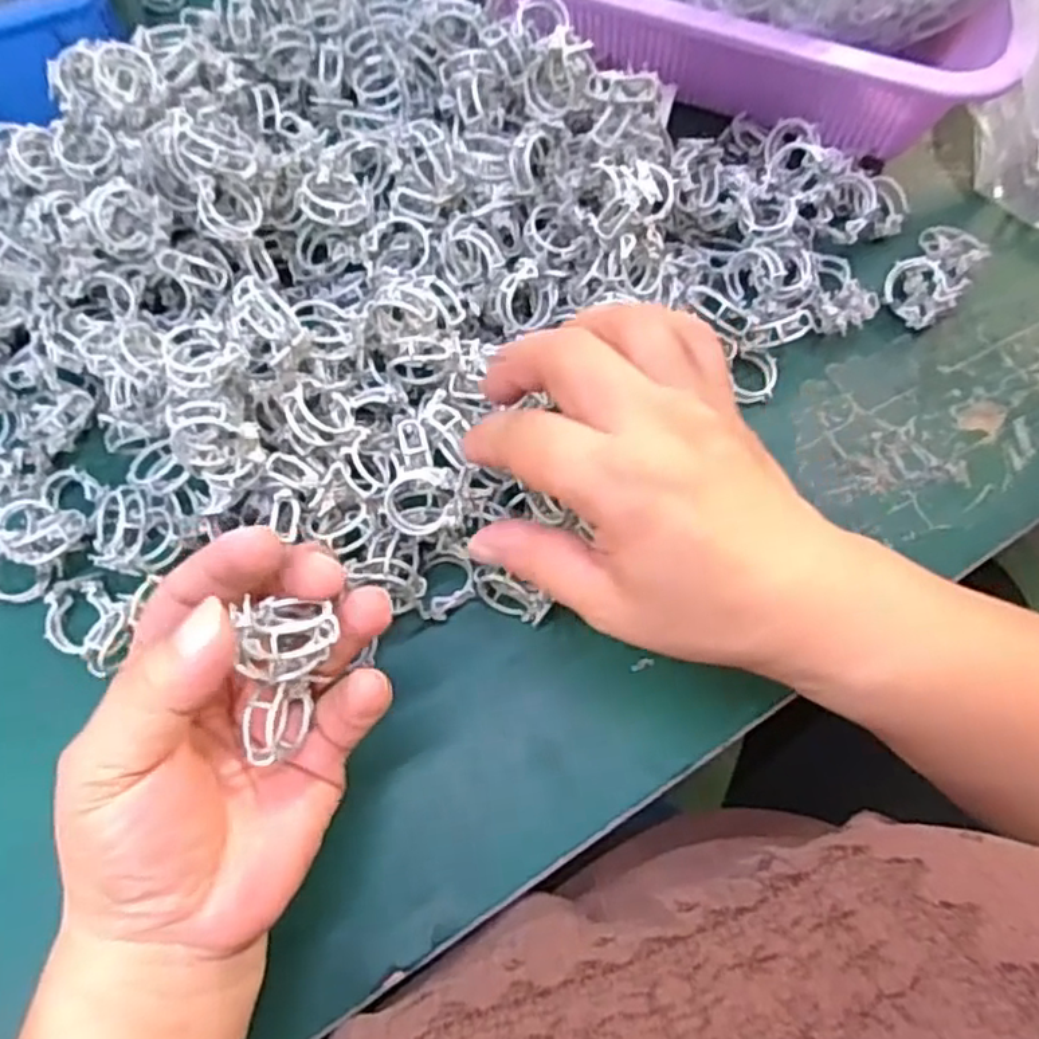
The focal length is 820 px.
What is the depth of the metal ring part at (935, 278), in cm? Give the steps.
Edge pixels: (969, 233), (897, 317)
Actual size ≈ 5.0 cm
Size in the image = sqrt((969 - 897)^2 + (317 - 233)^2) = 111 px
Distance from the camera = focal length * actual size / size in the image = 820 * 5.0 / 111 = 36.9 cm
